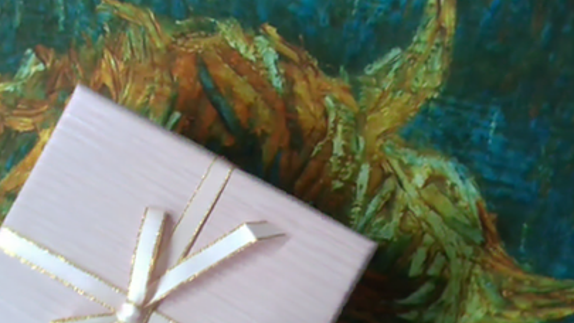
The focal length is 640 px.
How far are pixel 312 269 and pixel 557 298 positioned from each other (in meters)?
0.138

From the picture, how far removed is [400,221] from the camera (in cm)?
33.3

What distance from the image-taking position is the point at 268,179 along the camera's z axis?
0.345 m

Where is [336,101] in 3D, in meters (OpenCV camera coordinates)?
(0.025, -0.031, 0.333)

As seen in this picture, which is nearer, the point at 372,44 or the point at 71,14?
the point at 372,44

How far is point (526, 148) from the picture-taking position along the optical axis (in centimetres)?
31.9

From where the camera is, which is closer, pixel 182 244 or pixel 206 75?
pixel 182 244

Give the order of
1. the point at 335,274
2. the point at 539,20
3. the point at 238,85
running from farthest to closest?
the point at 238,85, the point at 539,20, the point at 335,274

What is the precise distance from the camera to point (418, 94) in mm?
325

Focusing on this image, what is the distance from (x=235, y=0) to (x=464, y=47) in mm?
116

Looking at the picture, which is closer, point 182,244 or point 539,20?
point 182,244

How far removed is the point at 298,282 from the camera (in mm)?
269

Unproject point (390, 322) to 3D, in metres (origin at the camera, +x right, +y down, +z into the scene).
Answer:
(0.055, 0.085, 0.340)

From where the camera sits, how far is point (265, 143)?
342mm

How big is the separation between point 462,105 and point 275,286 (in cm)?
13.2

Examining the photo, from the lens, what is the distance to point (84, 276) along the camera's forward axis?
27.4cm

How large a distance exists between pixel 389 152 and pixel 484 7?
0.081 metres

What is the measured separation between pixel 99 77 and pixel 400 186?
173 mm

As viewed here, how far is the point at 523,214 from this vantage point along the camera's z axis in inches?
12.70

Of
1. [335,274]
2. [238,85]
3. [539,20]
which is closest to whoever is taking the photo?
[335,274]

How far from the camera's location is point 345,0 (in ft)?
1.064

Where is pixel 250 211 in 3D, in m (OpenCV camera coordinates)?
(-0.016, 0.022, 0.273)
